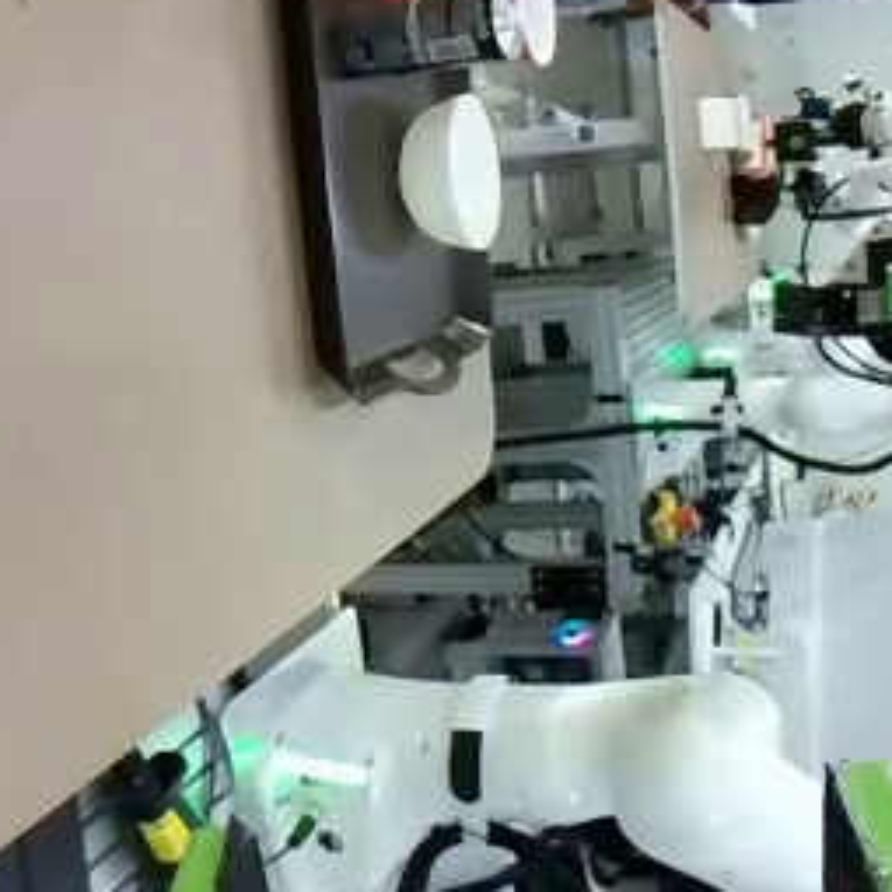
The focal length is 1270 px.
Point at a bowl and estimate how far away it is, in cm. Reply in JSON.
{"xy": [452, 162], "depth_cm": 86.7}
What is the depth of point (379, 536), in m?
0.879
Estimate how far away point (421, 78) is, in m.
0.926
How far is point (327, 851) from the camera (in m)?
0.988
